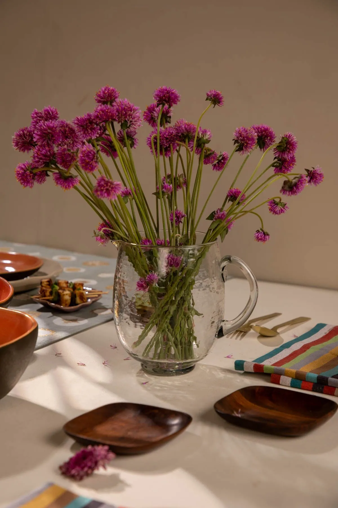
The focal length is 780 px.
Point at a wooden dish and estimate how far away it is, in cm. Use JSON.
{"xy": [127, 426], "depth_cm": 101.8}
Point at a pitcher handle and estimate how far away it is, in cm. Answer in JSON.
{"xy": [252, 297], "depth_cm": 121.3}
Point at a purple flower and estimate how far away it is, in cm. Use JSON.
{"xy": [86, 462], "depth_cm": 94.0}
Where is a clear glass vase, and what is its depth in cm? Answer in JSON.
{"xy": [173, 304], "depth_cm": 115.1}
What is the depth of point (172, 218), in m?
1.181
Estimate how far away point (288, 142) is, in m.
1.138
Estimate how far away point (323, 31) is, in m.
1.839
